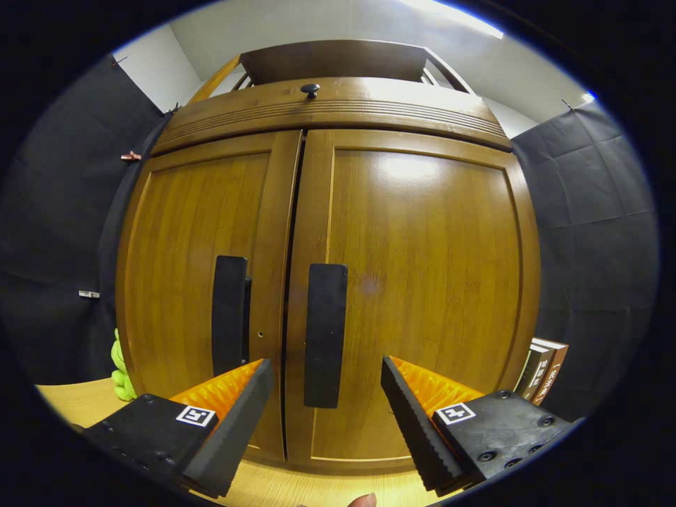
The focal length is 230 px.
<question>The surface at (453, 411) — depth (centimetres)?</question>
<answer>6.2</answer>
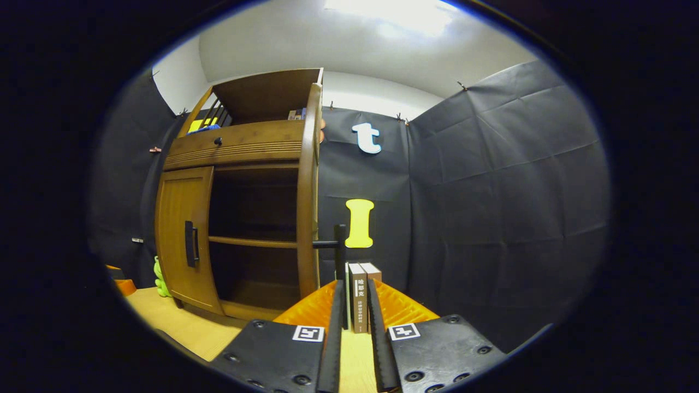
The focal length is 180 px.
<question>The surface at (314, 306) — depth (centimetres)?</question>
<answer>9.3</answer>
